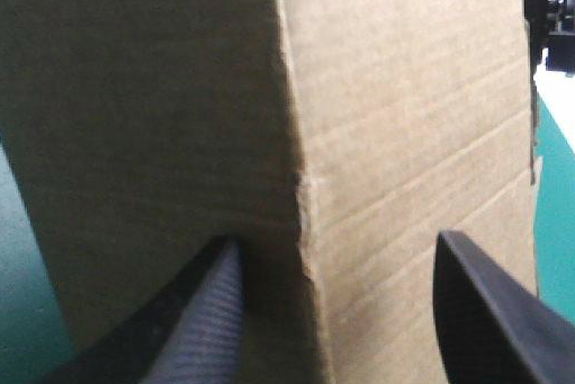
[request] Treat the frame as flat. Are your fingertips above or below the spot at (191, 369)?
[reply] Above
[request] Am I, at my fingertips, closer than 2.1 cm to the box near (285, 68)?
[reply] Nope
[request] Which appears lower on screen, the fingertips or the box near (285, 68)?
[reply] The fingertips
